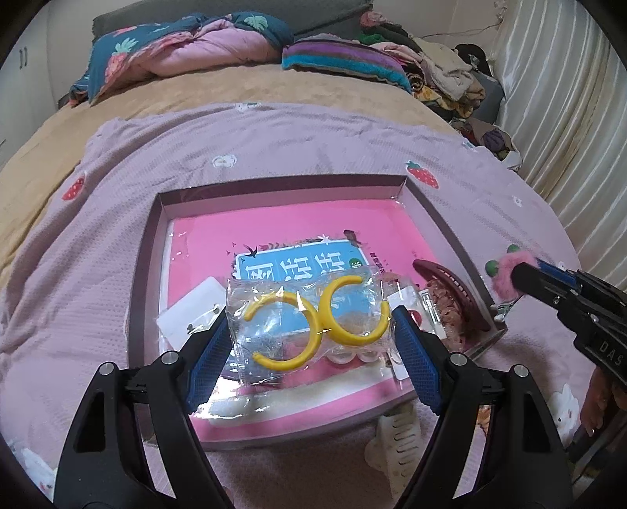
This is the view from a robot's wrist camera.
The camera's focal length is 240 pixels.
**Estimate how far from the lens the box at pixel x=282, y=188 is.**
Approximately 25.5 cm.

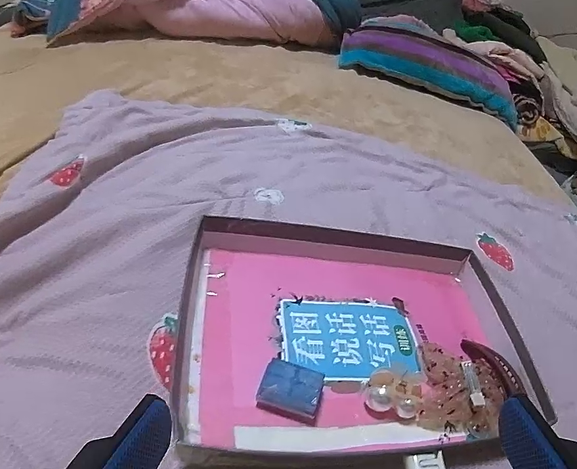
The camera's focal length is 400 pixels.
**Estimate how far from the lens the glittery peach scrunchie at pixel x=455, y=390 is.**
Approximately 28.2 cm.

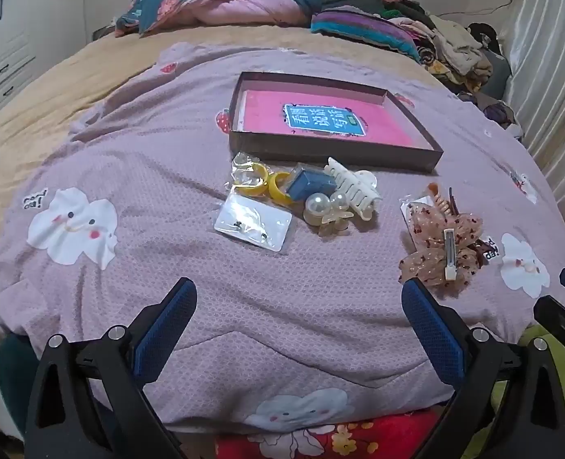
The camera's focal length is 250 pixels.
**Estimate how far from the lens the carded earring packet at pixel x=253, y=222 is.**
Approximately 22.8 cm.

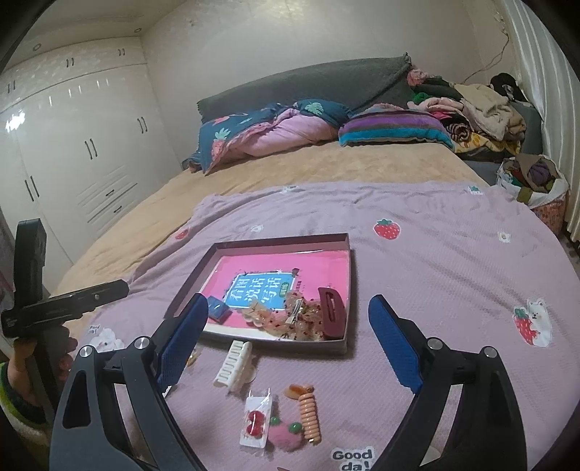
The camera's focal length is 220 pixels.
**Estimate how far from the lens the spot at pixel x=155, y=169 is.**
Approximately 230.6 cm.

